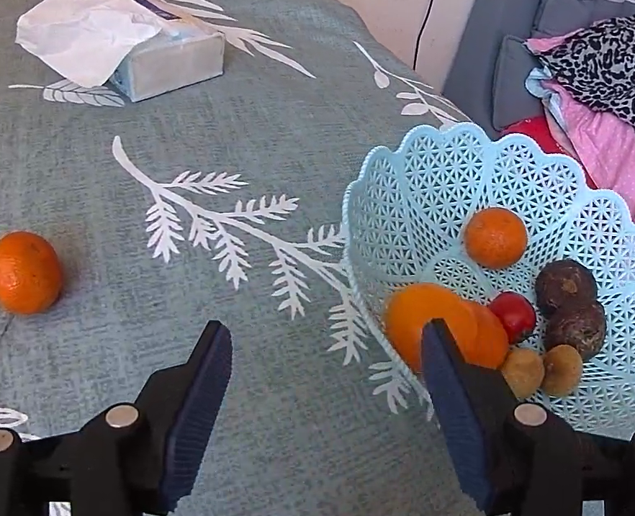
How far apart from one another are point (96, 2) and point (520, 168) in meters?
0.345

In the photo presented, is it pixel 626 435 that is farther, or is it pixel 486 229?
pixel 486 229

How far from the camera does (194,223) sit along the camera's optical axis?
24.1 cm

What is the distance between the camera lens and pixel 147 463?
0.069m

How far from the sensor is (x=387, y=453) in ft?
0.597

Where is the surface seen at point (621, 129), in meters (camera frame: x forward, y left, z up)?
(1.005, -0.866, 0.346)

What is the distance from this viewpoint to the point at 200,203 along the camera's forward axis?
0.252 m

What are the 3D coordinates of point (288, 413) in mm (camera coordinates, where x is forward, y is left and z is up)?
(186, 13, -68)

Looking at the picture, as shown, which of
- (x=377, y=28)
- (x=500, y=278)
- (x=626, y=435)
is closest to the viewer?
(x=626, y=435)

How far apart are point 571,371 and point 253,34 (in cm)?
41.8

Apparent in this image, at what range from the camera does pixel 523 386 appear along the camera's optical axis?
0.195 metres

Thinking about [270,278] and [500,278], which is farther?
[500,278]

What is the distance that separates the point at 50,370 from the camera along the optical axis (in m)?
0.168

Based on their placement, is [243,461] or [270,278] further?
[270,278]

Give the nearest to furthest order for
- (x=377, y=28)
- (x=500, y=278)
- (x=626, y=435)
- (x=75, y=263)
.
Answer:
(x=626, y=435) → (x=75, y=263) → (x=500, y=278) → (x=377, y=28)

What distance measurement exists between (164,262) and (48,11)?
0.756 feet

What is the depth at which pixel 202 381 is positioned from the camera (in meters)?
0.093

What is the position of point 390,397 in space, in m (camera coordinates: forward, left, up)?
(0.202, -0.034, -0.067)

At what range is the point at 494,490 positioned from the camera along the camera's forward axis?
0.064 metres

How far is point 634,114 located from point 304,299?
4.021 ft

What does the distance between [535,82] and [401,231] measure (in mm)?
1292

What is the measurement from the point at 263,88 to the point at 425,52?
49.15 inches

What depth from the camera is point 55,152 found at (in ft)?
0.806
